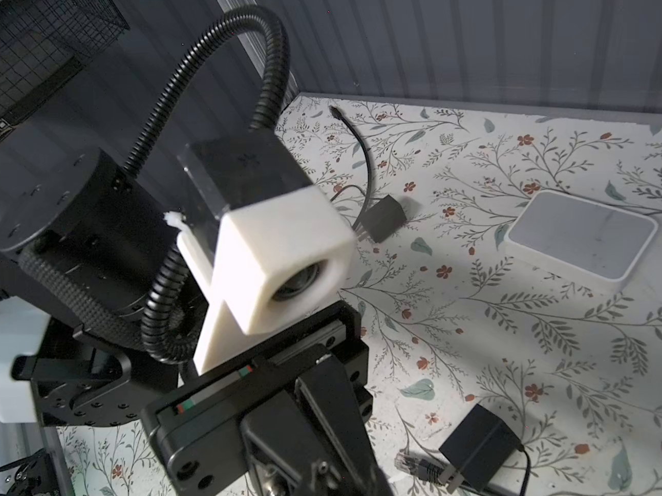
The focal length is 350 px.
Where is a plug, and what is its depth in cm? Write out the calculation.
Pixel: (482, 443)
Edges: (441, 483), (504, 422)
Size in pixels = √((504 − 441)² + (483 − 422)²) = 88 px
Actual size ≈ 6.8 cm
Depth = focal length × actual size ÷ size in pixels = 350 × 6.8 ÷ 88 = 27.0 cm
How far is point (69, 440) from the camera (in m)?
0.499
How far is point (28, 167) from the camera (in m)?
0.540
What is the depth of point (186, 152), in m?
0.089
